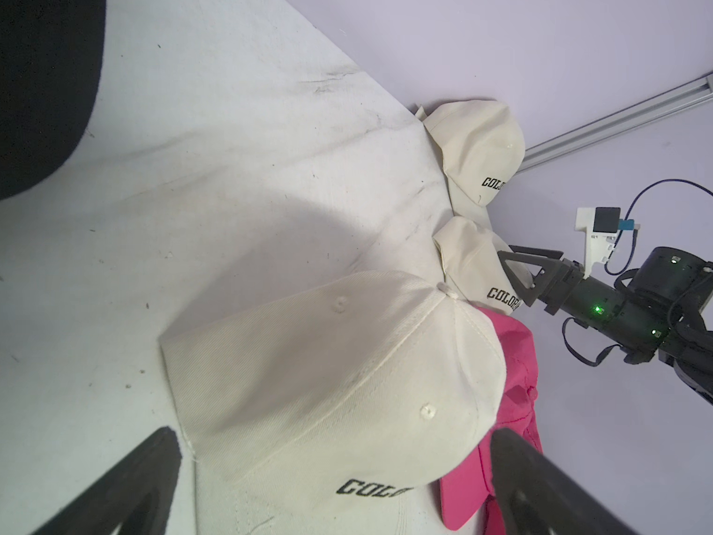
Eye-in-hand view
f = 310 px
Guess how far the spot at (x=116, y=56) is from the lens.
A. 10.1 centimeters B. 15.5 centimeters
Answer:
B.
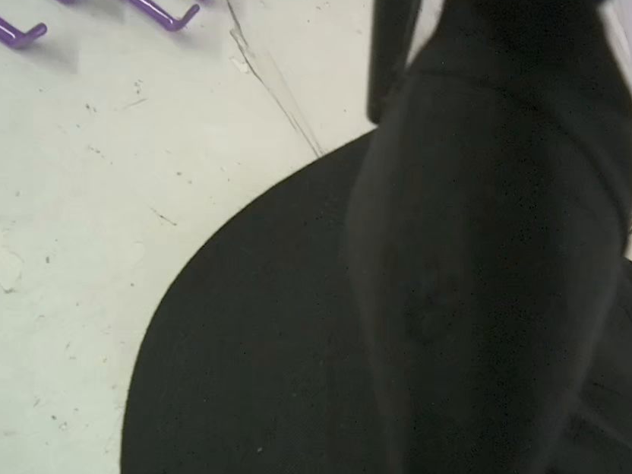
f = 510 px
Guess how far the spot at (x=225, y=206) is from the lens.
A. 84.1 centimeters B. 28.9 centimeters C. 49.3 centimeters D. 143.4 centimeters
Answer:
B.
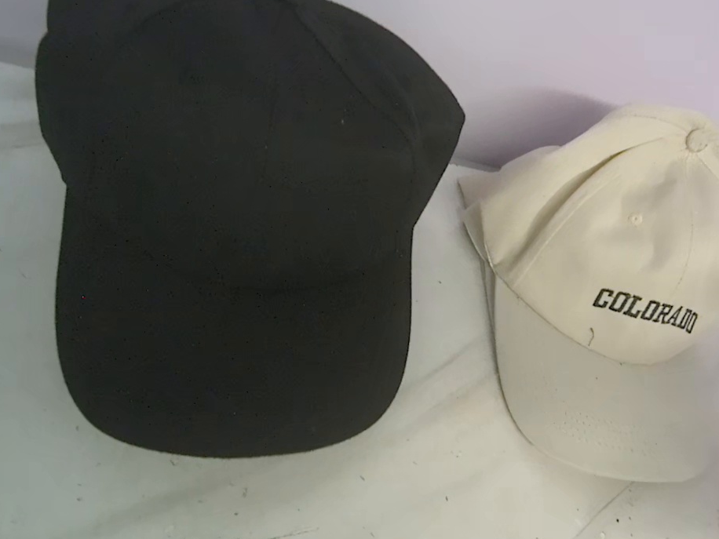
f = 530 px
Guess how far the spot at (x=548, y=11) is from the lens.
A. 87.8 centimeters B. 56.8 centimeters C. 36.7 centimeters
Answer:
C.
